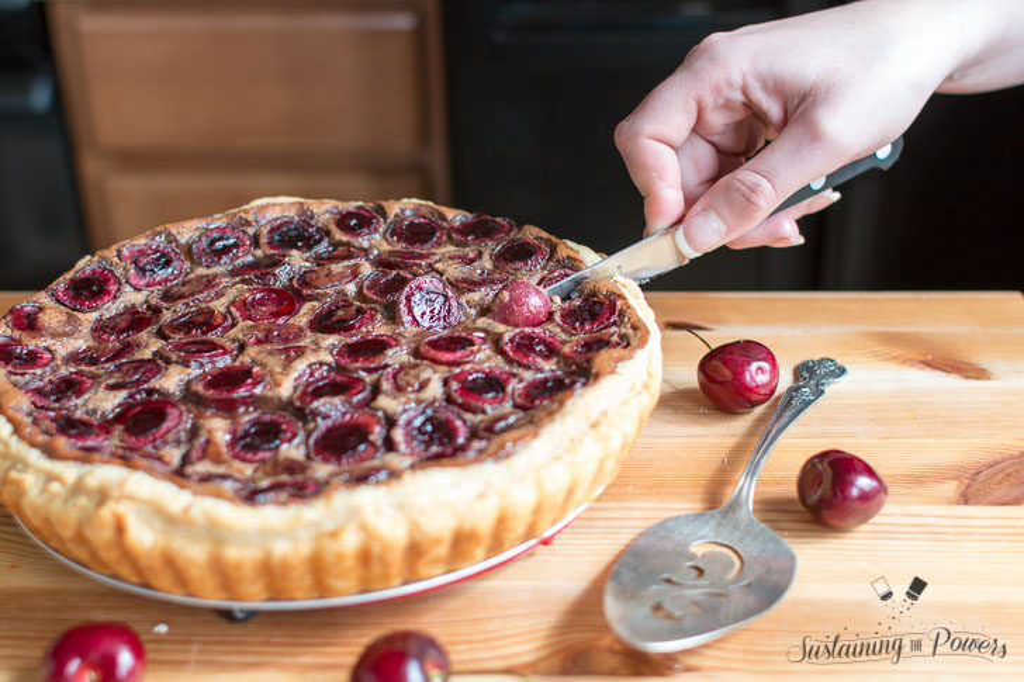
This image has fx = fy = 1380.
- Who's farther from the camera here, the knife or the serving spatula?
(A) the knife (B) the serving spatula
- (A) the knife
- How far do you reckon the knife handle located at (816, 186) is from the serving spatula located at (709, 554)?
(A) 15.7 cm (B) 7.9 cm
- (A) 15.7 cm
